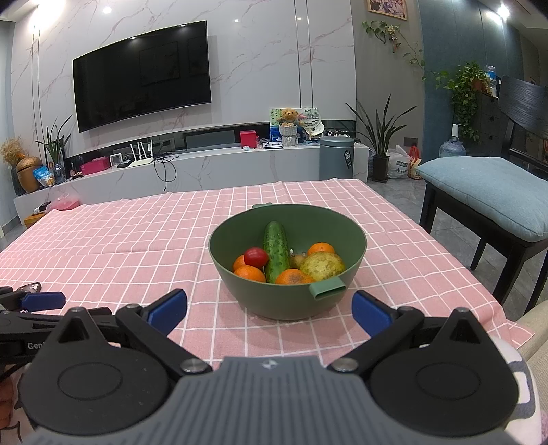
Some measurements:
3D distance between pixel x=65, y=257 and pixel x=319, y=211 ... 0.5 m.
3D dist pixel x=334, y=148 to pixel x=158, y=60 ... 1.5 m.
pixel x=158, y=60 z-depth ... 1.5 m.
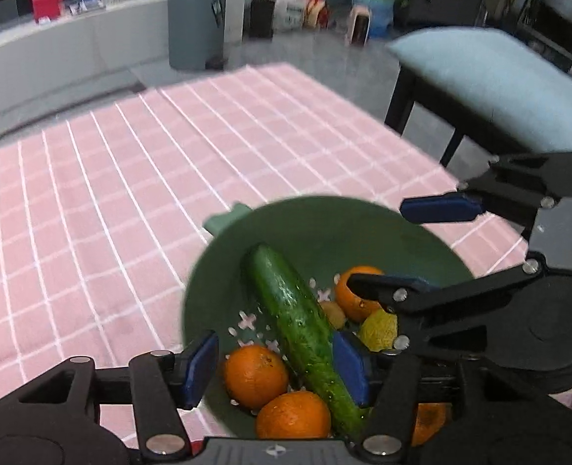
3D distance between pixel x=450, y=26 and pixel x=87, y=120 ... 3.1 m.
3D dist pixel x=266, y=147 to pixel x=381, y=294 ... 0.3 m.
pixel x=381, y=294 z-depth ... 0.2 m.
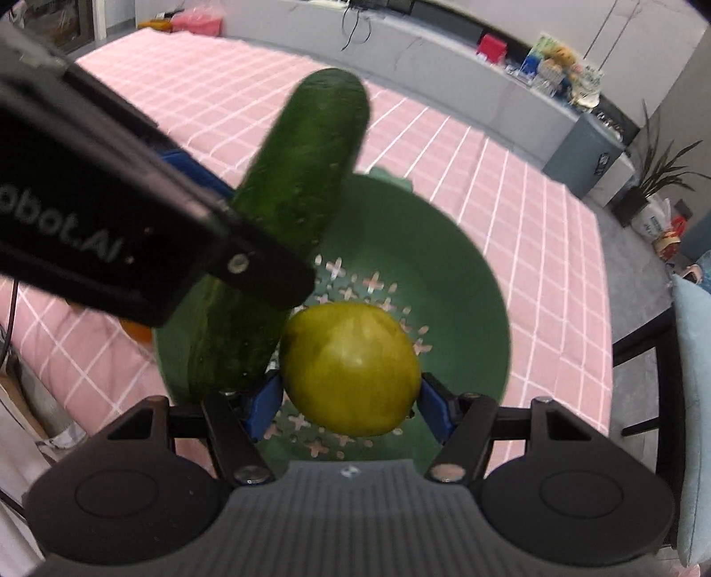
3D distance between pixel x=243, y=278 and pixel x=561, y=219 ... 0.5 m.
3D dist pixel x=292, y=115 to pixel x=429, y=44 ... 1.6 m.
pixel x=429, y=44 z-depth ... 1.2 m.
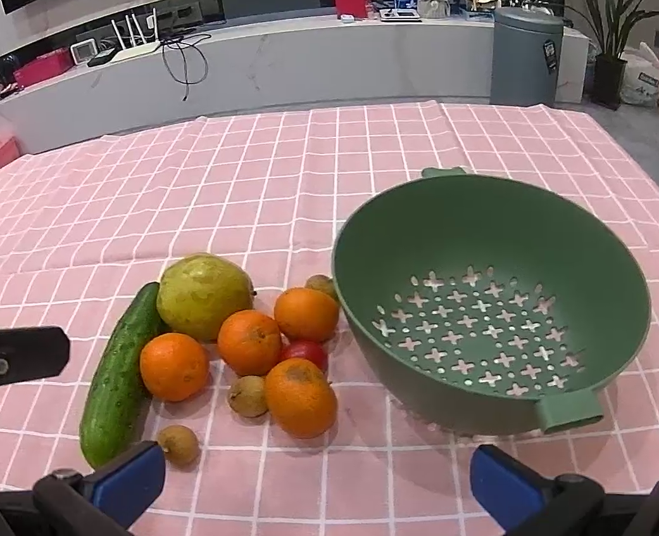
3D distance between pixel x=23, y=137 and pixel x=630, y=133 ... 2.6 m.
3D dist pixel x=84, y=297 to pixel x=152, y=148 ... 0.3 m.
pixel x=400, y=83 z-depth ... 1.7 m.
